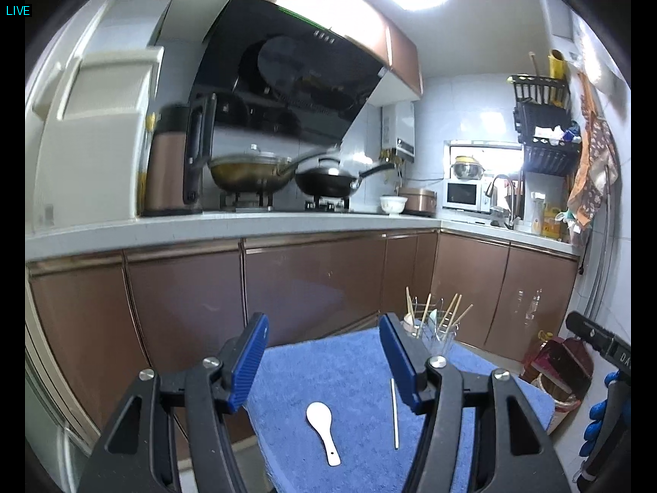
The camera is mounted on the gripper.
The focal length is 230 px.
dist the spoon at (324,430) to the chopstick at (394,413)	0.141 metres
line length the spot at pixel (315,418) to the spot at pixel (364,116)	1.738 metres
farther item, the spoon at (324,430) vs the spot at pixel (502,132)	the spot at pixel (502,132)
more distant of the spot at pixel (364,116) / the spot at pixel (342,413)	the spot at pixel (364,116)
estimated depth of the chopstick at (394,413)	0.356 metres
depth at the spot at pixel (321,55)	0.708 metres
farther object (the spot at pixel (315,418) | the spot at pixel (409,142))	the spot at pixel (409,142)
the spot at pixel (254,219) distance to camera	0.481 metres
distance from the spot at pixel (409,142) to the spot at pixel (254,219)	1.648 metres
